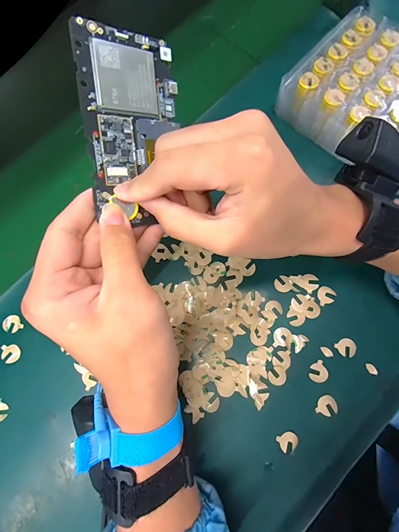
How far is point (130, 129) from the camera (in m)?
0.188
